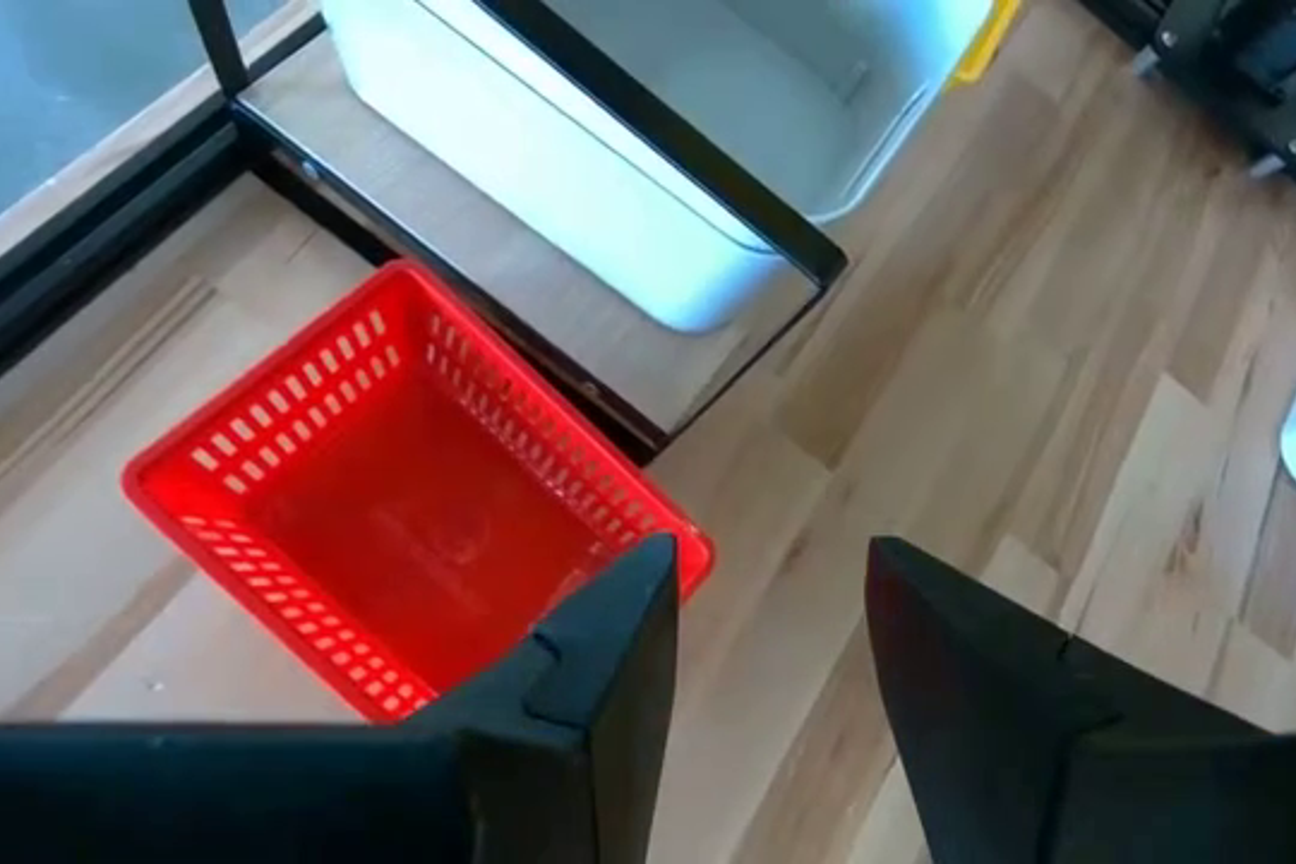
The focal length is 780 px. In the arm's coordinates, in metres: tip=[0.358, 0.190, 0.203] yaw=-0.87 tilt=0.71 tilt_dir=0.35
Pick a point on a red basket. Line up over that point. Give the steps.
Red basket: pixel (387, 488)
Where the gripper would land: (592, 650)
Gap right in the picture ≈ -0.082 m
Gap up in the picture ≈ 0.058 m
Picture right, in the arm's axes = (cos(yaw), sin(yaw)) = (cos(-0.87), sin(-0.87)) = (0.645, -0.764)
Picture up, in the arm's axes = (-sin(yaw), cos(yaw)) = (0.764, 0.645)
Move = gap right × picture right + gap up × picture up = -0.082 × (0.645, -0.764) + 0.058 × (0.764, 0.645) = (-0.009, 0.100) m
Target = tip + move = (0.358, 0.190) + (-0.009, 0.100) = (0.349, 0.290) m
Length of the move = √((-0.009)² + 0.100²) = 0.100 m
Lined up already (within 0.02 m)? 0.100 ≥ 0.02, so no
